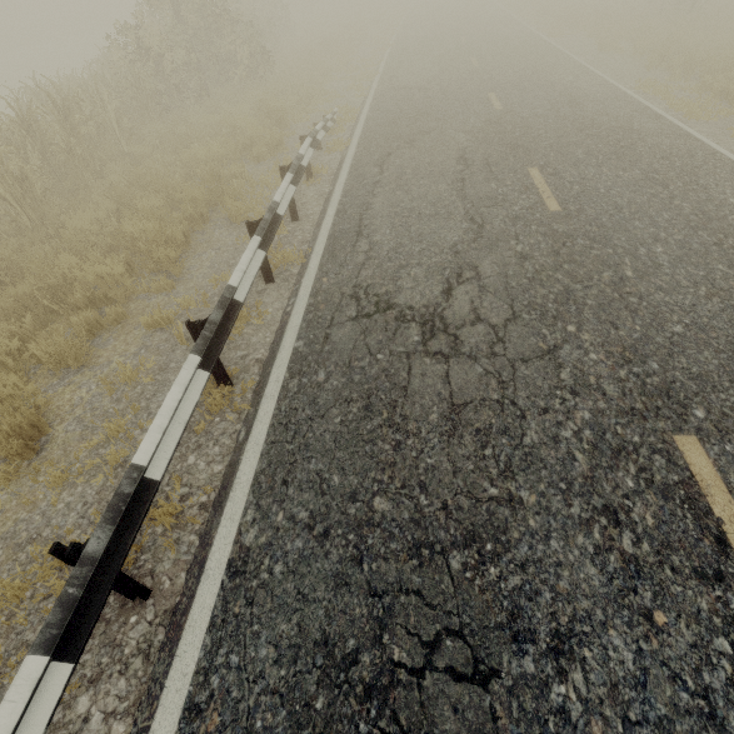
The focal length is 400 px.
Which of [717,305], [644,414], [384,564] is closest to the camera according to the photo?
[384,564]

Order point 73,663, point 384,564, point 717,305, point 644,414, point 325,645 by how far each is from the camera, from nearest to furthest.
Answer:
point 73,663
point 325,645
point 384,564
point 644,414
point 717,305

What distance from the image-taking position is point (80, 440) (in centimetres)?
419

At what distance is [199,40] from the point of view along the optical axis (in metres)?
14.5

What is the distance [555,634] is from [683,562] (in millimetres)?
999

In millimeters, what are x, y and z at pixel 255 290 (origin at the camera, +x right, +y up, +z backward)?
(-1608, 1112, -5796)

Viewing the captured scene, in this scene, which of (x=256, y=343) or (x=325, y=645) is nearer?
(x=325, y=645)

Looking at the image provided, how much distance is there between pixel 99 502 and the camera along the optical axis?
12.1 feet

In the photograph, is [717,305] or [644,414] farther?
[717,305]

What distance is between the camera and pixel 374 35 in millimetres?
23984

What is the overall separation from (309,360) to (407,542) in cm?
220

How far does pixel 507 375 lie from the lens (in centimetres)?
385

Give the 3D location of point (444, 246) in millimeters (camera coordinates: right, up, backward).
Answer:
(1110, 1722, -5646)

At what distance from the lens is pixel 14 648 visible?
294 centimetres

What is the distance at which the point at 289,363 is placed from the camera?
14.6 feet

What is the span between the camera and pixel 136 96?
1175cm

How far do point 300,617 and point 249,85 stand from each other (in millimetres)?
17787

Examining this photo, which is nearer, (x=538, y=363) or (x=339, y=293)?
(x=538, y=363)

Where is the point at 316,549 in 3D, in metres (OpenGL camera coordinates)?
(-0.36, -1.33, -2.98)

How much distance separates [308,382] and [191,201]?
5.26m

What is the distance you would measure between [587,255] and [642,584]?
3.97 meters

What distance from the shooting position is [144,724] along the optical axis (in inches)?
97.3
